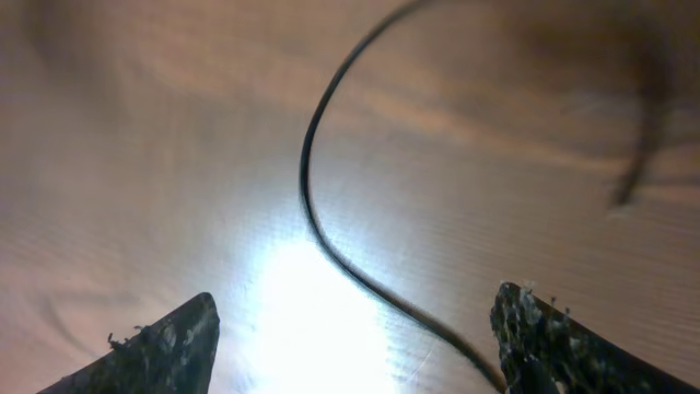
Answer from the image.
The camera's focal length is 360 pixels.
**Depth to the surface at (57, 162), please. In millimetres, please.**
About 293 millimetres

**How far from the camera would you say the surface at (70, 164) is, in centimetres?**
About 29.0 centimetres

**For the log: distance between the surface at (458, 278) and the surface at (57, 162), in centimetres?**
About 33.2 centimetres

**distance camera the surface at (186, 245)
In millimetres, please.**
About 277 millimetres

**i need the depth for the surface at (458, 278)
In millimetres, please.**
About 236 millimetres

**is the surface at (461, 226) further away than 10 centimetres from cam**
Yes

